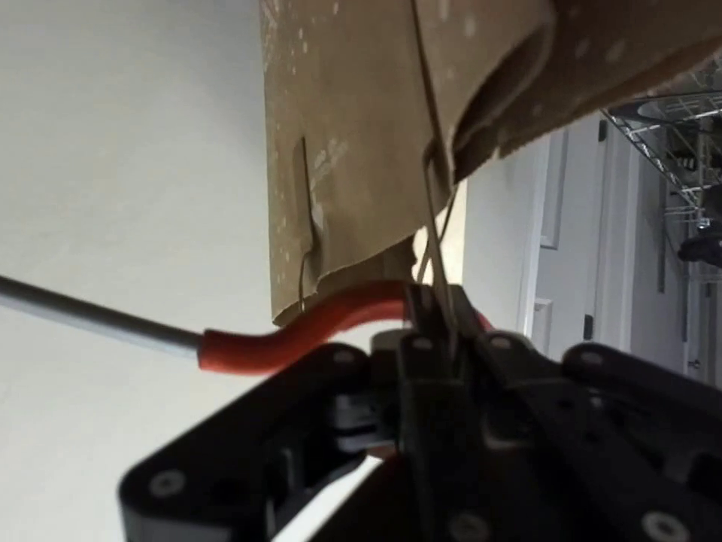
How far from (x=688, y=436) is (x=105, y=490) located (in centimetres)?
44.7

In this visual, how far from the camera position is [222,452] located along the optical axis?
3.59 inches

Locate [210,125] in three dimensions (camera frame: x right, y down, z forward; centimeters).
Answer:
(-14.1, -13.6, 51.2)

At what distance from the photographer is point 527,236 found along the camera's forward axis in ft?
3.633

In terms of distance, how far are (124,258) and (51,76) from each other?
0.474ft

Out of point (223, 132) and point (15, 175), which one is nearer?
point (15, 175)

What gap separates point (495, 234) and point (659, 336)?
1653 millimetres

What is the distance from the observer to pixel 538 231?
3.799ft

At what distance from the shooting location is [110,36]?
43.1 cm

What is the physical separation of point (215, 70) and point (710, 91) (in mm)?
646

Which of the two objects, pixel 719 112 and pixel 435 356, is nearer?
pixel 435 356

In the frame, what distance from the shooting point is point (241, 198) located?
21.38 inches

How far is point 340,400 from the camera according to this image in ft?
0.378

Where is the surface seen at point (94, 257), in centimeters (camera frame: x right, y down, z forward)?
(-20.9, -1.1, 42.3)

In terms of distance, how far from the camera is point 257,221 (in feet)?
1.837

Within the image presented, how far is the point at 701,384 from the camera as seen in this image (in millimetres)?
115

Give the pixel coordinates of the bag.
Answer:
(349, 165)

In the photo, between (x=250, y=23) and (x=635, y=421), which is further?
(x=250, y=23)
